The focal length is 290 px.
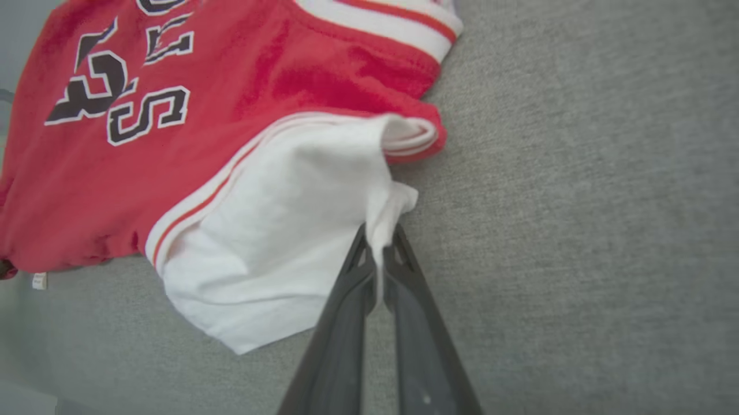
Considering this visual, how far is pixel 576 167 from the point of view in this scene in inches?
3.36

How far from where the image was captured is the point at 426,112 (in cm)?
9.8

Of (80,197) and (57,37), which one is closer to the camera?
(80,197)

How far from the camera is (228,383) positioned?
0.441 feet

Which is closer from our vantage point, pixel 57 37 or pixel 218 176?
pixel 218 176

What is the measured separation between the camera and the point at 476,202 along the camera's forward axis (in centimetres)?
9.6

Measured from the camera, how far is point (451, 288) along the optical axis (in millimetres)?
97

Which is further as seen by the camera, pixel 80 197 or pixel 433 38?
pixel 80 197

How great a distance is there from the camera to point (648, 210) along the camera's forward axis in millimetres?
77

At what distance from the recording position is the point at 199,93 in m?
0.158

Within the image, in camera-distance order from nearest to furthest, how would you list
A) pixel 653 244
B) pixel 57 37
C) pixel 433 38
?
pixel 653 244 < pixel 433 38 < pixel 57 37

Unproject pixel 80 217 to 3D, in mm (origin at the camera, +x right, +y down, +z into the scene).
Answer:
(-189, 8, 179)

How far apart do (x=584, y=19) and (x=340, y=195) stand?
9.9 cm

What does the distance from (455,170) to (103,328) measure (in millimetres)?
242

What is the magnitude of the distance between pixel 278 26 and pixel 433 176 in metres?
0.099

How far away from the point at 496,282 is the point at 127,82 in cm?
25.6

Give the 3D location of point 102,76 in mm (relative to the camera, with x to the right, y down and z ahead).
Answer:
(-185, -90, 189)

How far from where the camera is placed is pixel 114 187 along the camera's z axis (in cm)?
17.5

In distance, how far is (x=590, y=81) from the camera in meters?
0.087

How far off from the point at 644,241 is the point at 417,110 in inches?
3.04

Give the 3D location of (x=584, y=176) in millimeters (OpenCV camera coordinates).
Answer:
(65, -9, 84)

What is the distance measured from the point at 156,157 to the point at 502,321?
19.6 centimetres

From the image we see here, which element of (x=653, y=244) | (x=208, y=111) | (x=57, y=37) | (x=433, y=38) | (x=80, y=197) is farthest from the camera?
(x=57, y=37)
